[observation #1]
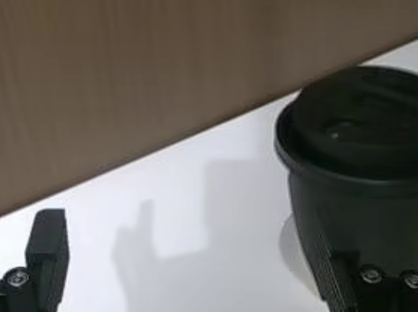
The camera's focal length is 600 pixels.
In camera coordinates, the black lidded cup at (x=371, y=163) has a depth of 10.1in.
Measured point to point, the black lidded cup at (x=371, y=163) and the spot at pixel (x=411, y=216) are 1.3in apart.
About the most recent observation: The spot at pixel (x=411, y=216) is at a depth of 10.7in.
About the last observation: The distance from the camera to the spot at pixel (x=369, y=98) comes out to 10.5in.
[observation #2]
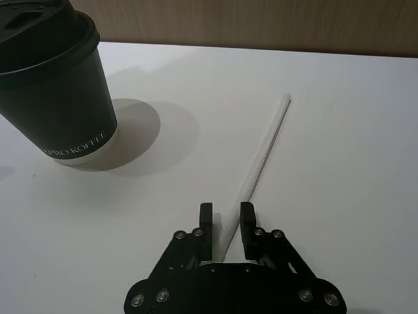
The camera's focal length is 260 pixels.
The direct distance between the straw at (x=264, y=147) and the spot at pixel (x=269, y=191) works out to 1.8in.
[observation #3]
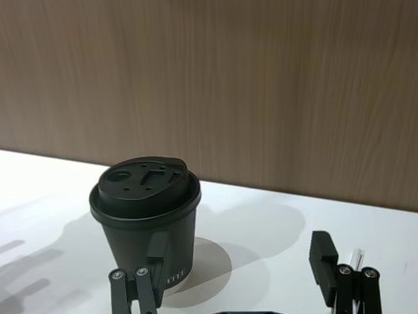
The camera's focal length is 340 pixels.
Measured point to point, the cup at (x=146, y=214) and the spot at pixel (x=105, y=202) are 1.4in apart.
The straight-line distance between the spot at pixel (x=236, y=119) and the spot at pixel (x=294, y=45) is 4.4in.
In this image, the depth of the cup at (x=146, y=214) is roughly 9.6in.
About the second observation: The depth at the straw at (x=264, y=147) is 8.8in.
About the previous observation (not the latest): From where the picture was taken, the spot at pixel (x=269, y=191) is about 7.7in away.
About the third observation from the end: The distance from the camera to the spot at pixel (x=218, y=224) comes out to 14.7in.
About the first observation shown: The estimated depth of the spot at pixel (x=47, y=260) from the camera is 6.5in.
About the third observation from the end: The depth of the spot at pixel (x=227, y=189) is 15.7in.
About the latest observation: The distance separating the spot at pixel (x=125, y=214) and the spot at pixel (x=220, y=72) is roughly 9.0in.
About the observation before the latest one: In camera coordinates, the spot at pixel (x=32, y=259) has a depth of 6.6in.
